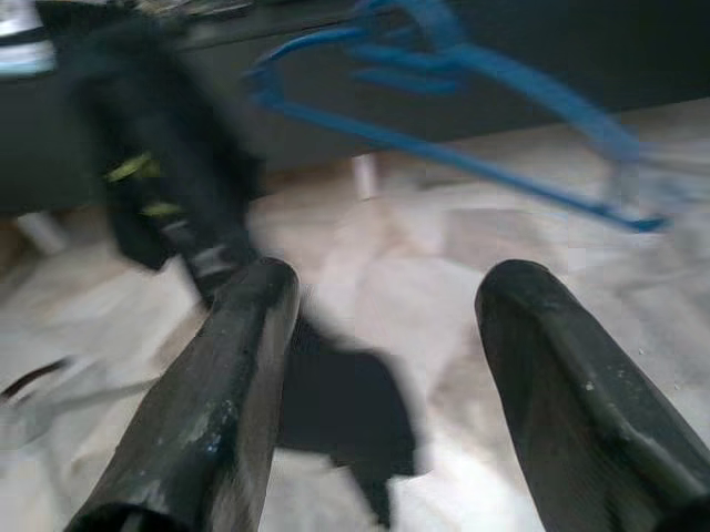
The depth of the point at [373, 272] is 1.080m.
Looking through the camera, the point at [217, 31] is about 0.879m away.
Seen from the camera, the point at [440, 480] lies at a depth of 0.751m.
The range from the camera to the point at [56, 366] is 0.974m.
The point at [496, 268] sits 0.098m from the camera.
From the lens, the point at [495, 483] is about 0.737m away.
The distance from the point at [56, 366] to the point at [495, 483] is 0.940m.
